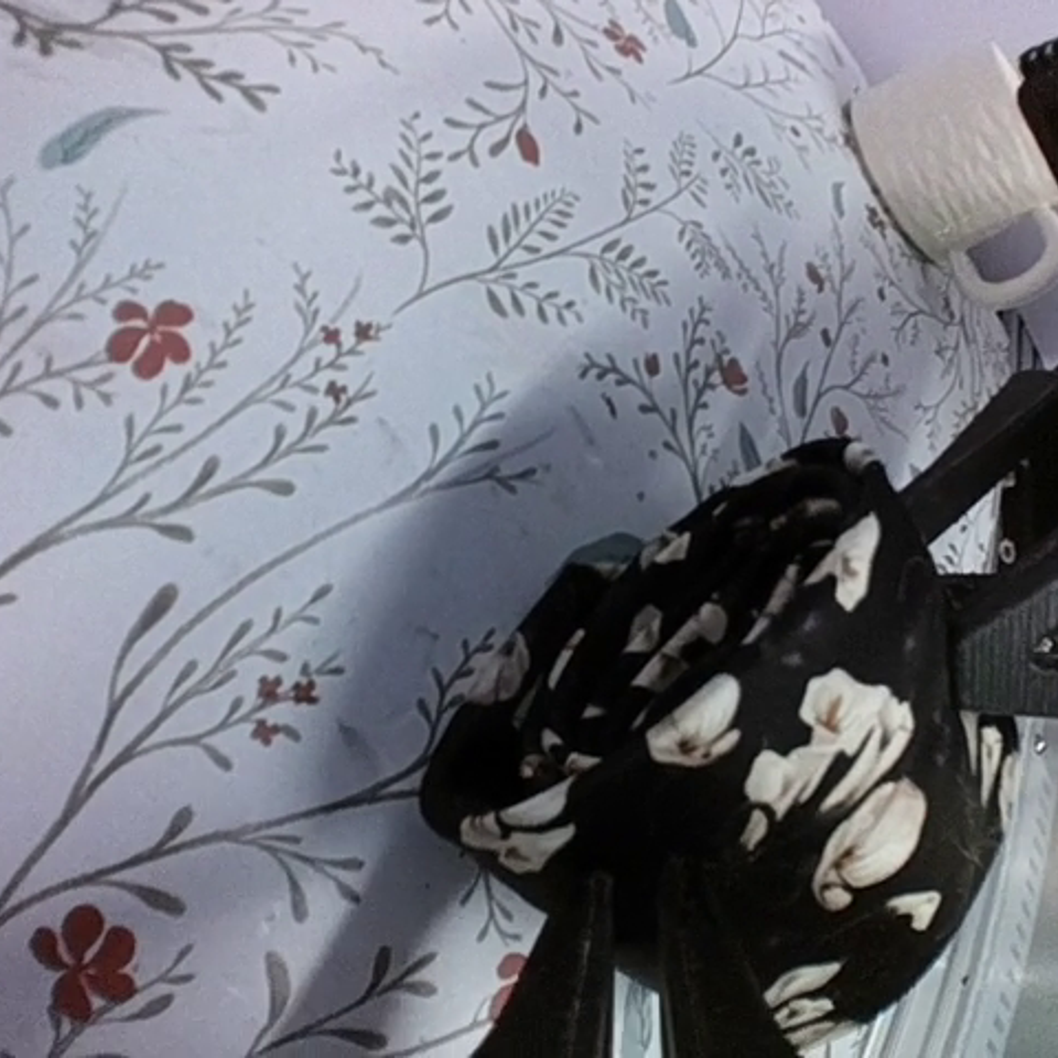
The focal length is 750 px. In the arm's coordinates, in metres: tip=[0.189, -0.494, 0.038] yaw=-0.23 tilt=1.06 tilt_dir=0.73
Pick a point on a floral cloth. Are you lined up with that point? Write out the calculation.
Floral cloth: pixel (774, 706)
Spot straight below the gripper: (637, 898)
Offset right in the picture ≈ 0.000 m
Offset up in the picture ≈ 0.026 m
Picture right, in the arm's axes = (cos(yaw), sin(yaw)) = (cos(-0.23), sin(-0.23)) = (0.974, -0.228)
Picture up, in the arm's axes = (-sin(yaw), cos(yaw)) = (0.228, 0.974)
Move = offset right × picture right + offset up × picture up = 0.000 × (0.974, -0.228) + 0.026 × (0.228, 0.974) = (0.006, 0.025) m
Goal = tip + move = (0.189, -0.494) + (0.006, 0.025) = (0.195, -0.469) m
Length of the move = √(0.006² + 0.025²) = 0.026 m
Lined up (within 0.02 m)? 0.026 ≥ 0.02, so no
